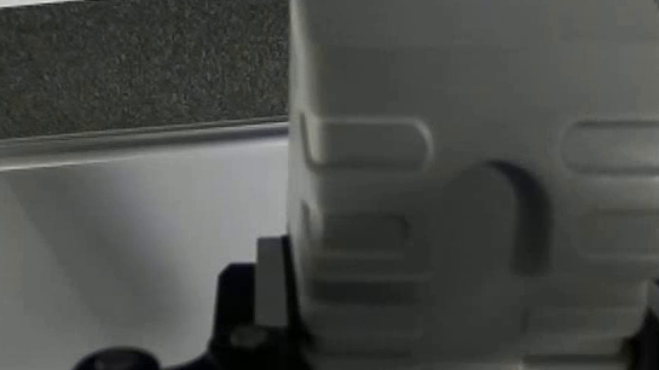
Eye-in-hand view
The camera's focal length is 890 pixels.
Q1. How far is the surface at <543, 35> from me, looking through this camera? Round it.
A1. ~12 centimeters.

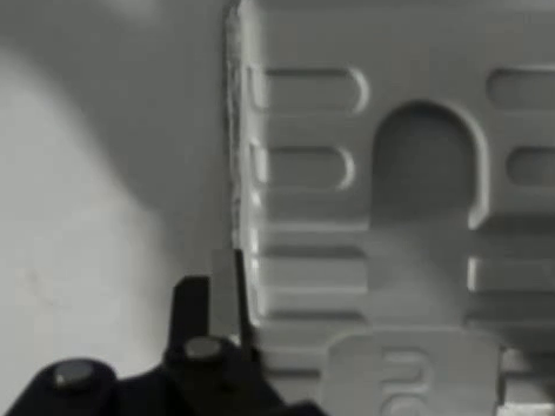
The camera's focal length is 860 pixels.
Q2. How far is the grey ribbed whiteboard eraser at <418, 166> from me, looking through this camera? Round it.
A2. ~14 centimeters.

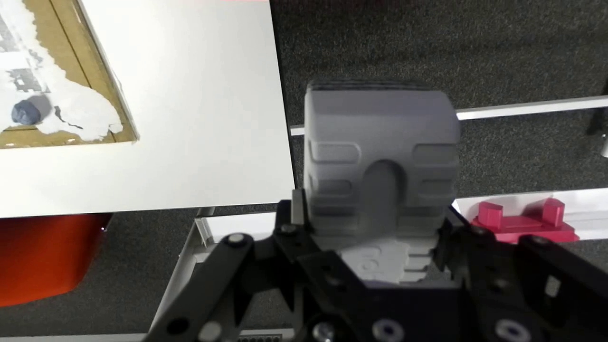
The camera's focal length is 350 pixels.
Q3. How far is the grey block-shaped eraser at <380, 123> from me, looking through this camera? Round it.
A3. ~12 centimeters.

